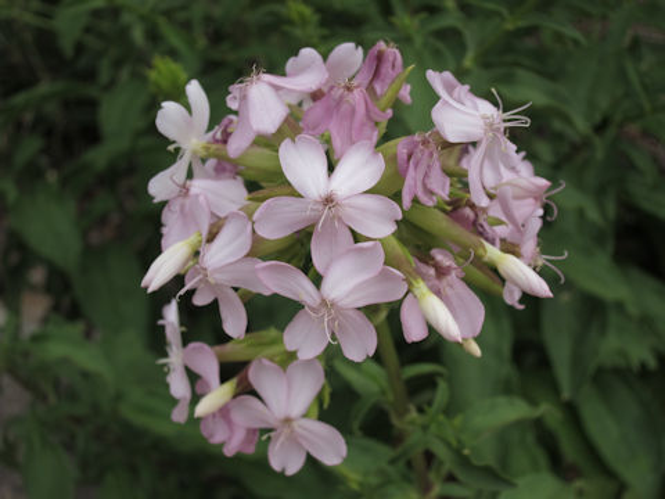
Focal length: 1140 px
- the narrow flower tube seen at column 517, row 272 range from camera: 7.5 inches
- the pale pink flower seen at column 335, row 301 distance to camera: 7.1 inches
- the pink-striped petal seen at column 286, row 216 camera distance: 7.2 inches
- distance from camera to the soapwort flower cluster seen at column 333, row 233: 7.2 inches
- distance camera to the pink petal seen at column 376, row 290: 7.2 inches
